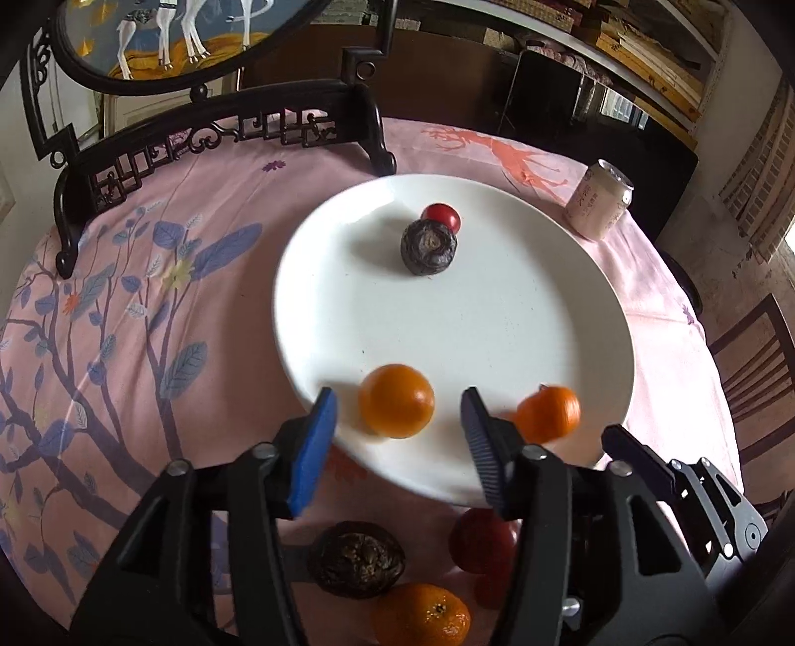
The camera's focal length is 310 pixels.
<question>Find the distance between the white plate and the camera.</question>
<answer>219 mm</answer>
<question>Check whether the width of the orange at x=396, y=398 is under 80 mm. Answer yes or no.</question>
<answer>Yes</answer>
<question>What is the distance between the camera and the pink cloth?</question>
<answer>149 mm</answer>
